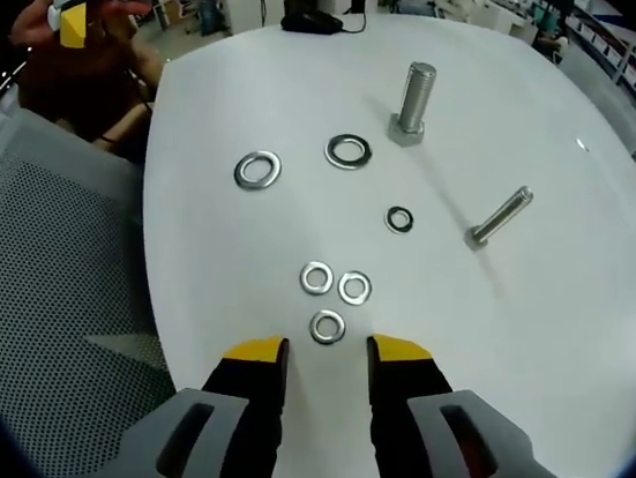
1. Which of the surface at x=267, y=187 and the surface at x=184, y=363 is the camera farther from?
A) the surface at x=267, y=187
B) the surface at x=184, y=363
A)
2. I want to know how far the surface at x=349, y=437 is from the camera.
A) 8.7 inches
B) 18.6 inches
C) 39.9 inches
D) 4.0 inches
D)
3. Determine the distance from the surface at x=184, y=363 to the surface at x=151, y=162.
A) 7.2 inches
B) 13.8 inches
A)
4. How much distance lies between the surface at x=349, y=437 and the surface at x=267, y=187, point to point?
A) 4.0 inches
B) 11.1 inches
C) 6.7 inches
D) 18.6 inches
C)
